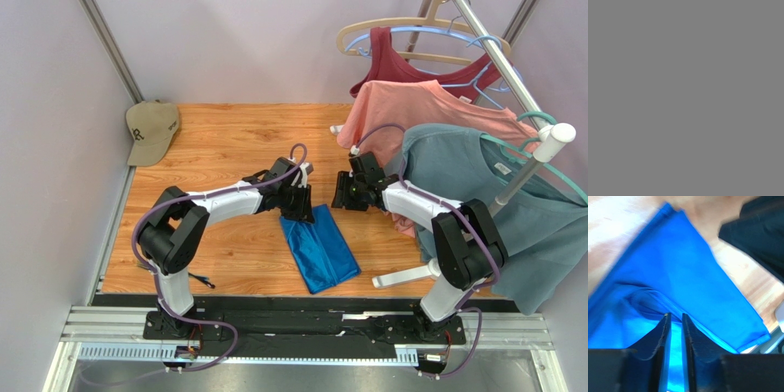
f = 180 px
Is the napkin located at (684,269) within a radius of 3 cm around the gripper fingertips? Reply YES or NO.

NO

